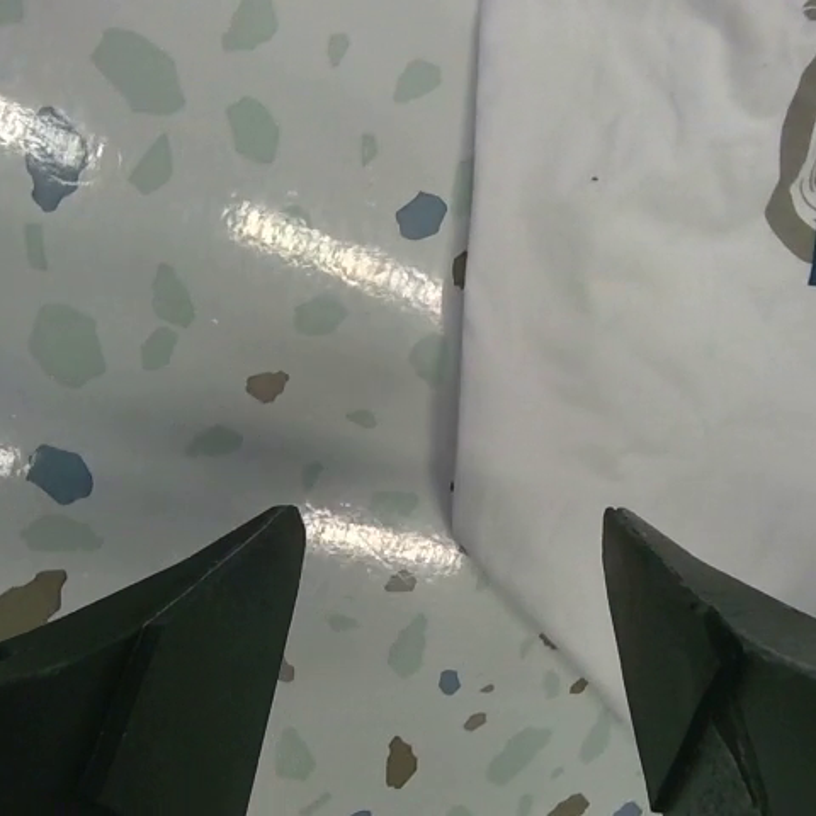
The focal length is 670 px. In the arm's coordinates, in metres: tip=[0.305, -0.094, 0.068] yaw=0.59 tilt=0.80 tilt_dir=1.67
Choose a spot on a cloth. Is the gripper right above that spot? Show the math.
Cloth: at (742, 296)
Spot straight below the gripper: (376, 469)
Gap right in the picture ≈ 0.143 m
Gap up in the picture ≈ 0.052 m
Picture right, in the arm's axes = (cos(yaw), sin(yaw)) = (cos(0.59), sin(0.59)) = (0.831, 0.556)
Picture up, in the arm's axes = (-sin(yaw), cos(yaw)) = (-0.556, 0.831)
Move = gap right · picture right + gap up · picture up = 0.143 · (0.831, 0.556) + 0.052 · (-0.556, 0.831) = (0.090, 0.123) m
Target = tip + move = (0.305, -0.094) + (0.090, 0.123) = (0.395, 0.029) m
Length of the move = √(0.090² + 0.123²) = 0.152 m
Lined up (within 0.02 m)? 0.152 ≥ 0.02, so no
